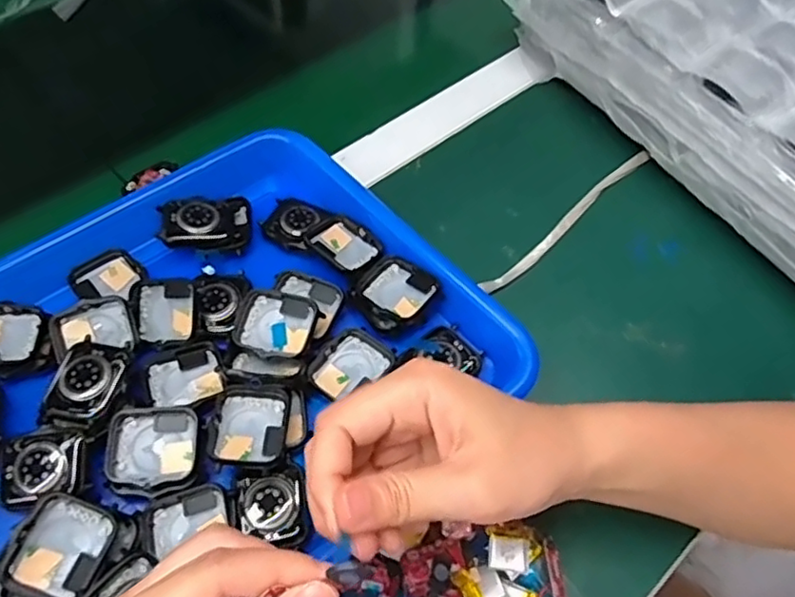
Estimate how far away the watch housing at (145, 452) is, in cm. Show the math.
Edges: (105, 452), (197, 452)
Actual size ~ 4.5 cm
Size in the image = 197 - 105 = 92 px
Focal length ~ 640 px
Depth = focal length * actual size / size in the image = 640 * 4.5 / 92 = 31.3 cm
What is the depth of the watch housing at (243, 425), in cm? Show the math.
Edges: (208, 425), (287, 425)
Actual size ~ 4.0 cm
Size in the image = 287 - 208 = 79 px
Depth = focal length * actual size / size in the image = 640 * 4.0 / 79 = 32.4 cm
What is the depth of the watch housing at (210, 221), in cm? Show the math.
Edges: (160, 226), (251, 226)
Actual size ~ 5.5 cm
Size in the image = 251 - 160 = 91 px
Depth = focal length * actual size / size in the image = 640 * 5.5 / 91 = 38.7 cm
